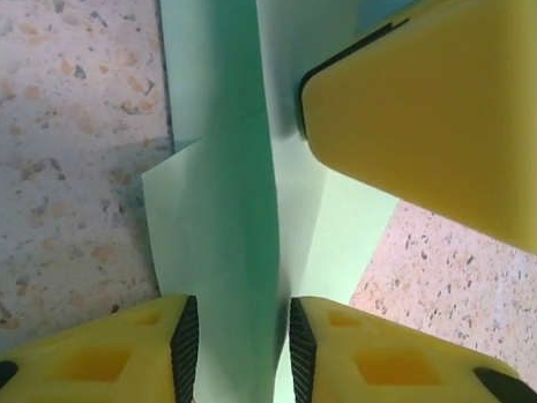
Q: Is the gap between the fingertips and the paper at (254, 226) smaller than 4 cm? Yes or no?
A: yes
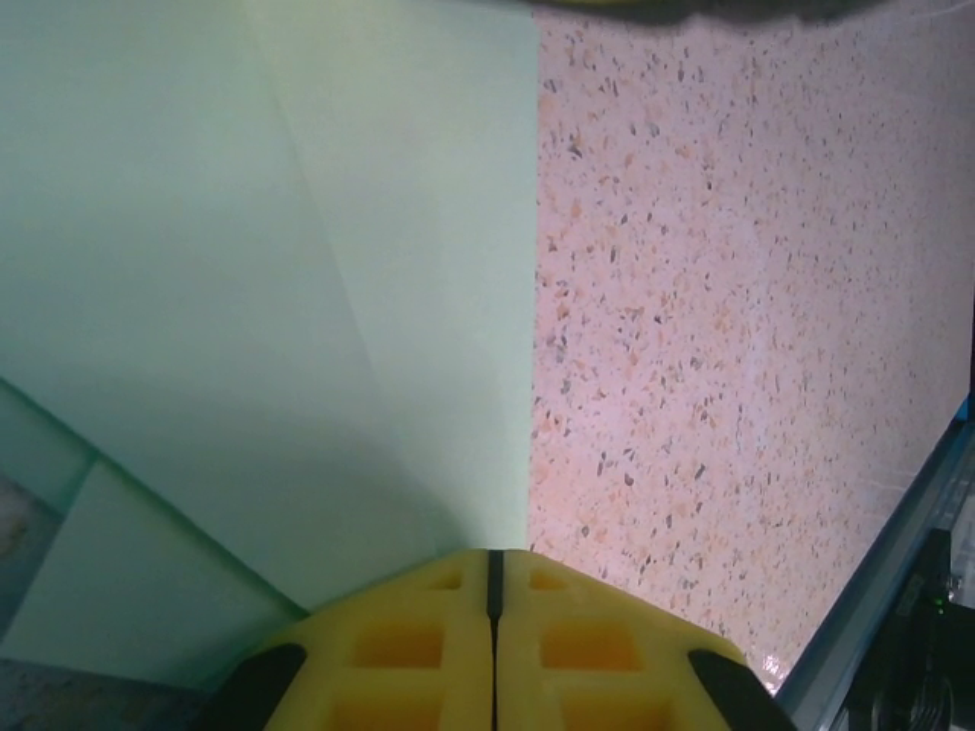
Q: Is the gap between the fingertips and the paper at (133, 597) smaller than 12 cm? Yes or no?
A: yes
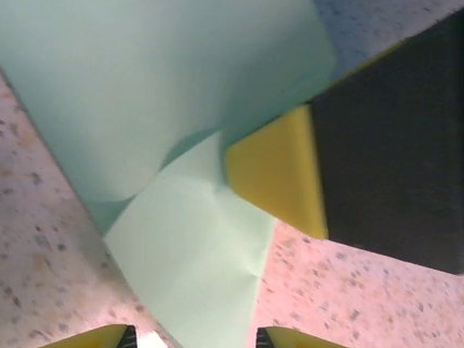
Q: Is the gap between the fingertips and the white glint at (151, 347) smaller than 2 cm? Yes or no?
A: no
